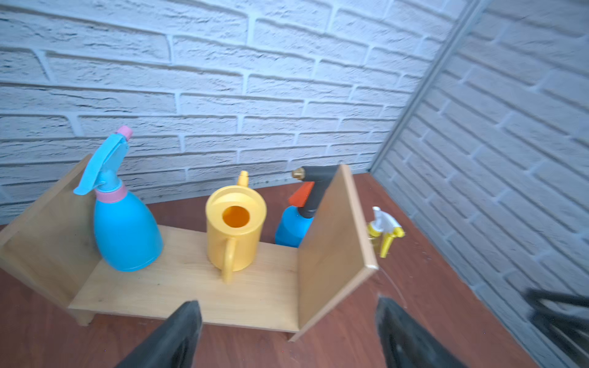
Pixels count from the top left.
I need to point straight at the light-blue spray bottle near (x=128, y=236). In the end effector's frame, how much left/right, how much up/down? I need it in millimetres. It's 230 millimetres left and 99 millimetres down.
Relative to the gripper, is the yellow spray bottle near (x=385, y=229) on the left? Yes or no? no
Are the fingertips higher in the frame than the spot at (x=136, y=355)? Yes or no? Yes.
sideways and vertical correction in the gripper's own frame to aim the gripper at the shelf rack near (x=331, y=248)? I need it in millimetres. To center the shelf rack near (x=331, y=248) on the tool axis, the gripper moves 56 millimetres right and 103 millimetres down.
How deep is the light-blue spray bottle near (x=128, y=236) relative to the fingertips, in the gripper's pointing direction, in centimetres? 17.2 centimetres from the fingertips.
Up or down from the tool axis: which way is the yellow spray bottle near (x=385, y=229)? It's down in the gripper's frame.
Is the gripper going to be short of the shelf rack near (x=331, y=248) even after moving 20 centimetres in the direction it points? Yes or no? no
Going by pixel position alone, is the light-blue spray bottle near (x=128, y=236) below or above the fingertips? The light-blue spray bottle near (x=128, y=236) appears above the fingertips in the image.
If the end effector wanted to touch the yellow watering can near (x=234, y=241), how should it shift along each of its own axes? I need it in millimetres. Shift 81 millimetres left, 111 millimetres down and 175 millimetres forward.
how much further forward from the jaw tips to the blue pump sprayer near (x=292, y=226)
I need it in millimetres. Still 305 millimetres.
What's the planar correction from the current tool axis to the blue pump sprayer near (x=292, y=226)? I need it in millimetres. In the gripper's frame, pointing the fingers straight at the blue pump sprayer near (x=292, y=226) calls for a shift of 5 millimetres right and 181 millimetres down.
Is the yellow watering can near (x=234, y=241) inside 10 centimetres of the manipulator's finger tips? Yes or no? no
